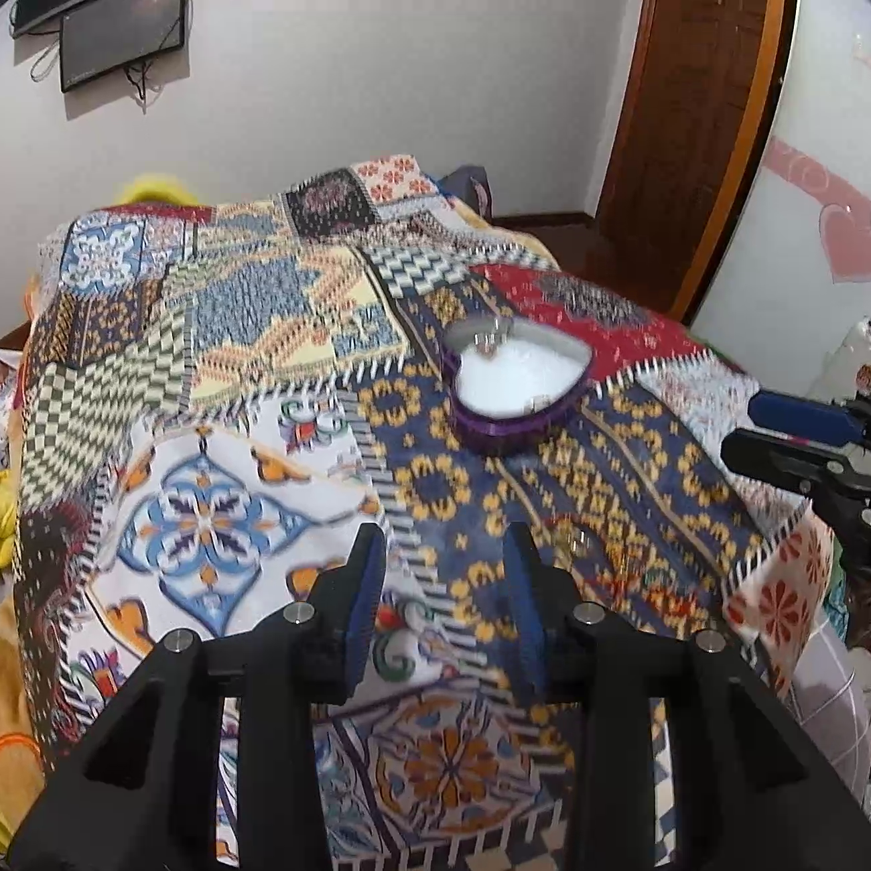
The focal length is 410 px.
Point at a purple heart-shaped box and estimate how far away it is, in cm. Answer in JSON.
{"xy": [495, 433], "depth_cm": 22.1}
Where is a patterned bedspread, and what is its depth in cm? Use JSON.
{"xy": [234, 394], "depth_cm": 26.0}
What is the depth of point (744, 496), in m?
0.208
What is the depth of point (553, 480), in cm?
22.5
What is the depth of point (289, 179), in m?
1.141
